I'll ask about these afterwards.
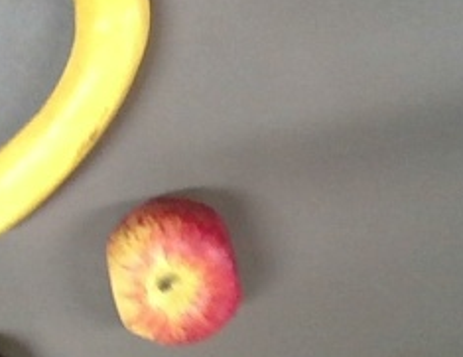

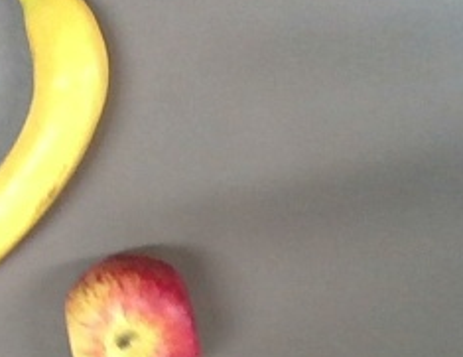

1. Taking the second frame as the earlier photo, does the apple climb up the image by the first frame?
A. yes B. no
A
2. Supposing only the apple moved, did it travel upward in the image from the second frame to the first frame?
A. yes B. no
A
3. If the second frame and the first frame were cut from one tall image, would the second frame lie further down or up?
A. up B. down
A
